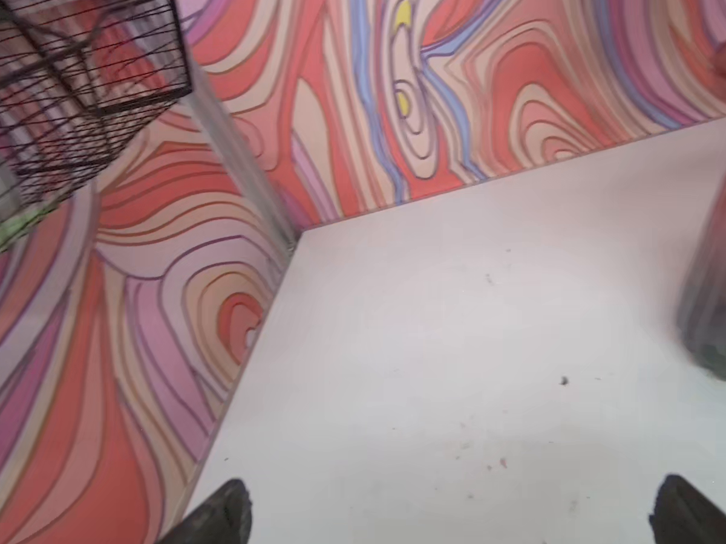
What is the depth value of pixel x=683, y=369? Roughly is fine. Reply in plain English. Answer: The estimated depth of pixel x=683, y=369 from the camera is 29 centimeters.
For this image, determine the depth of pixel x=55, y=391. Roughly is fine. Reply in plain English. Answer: Measured from the camera, pixel x=55, y=391 is 42 centimeters away.
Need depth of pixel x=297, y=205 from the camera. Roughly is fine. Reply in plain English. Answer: Pixel x=297, y=205 appears at a camera distance of 74 centimeters.
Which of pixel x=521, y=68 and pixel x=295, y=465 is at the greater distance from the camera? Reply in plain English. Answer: Depth comparison of pixel x=521, y=68 and pixel x=295, y=465: the farther is pixel x=521, y=68.
